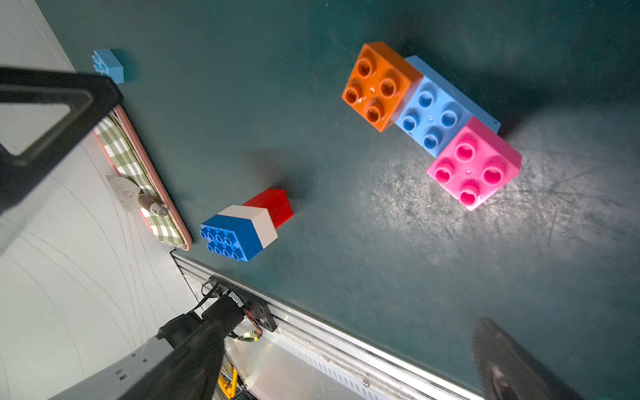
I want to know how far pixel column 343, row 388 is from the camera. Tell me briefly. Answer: It's 0.425 m away.
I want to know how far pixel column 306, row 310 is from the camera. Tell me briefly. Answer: It's 0.391 m away.
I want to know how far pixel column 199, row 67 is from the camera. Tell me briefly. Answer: It's 0.293 m away.
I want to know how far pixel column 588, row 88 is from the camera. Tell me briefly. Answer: It's 0.111 m away.
